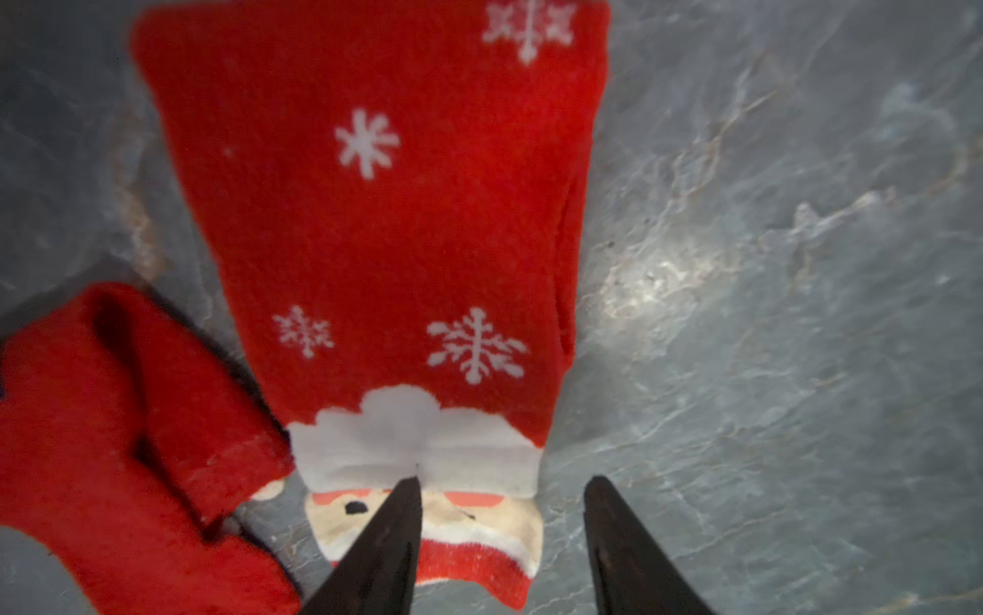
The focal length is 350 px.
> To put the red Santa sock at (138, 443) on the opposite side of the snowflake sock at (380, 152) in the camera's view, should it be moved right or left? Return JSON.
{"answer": "right"}
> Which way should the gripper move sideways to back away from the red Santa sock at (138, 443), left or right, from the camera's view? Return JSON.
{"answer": "right"}
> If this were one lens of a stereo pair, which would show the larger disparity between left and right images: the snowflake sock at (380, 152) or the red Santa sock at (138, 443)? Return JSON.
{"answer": "the snowflake sock"}
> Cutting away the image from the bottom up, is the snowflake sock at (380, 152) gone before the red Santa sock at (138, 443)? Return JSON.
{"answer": "no"}
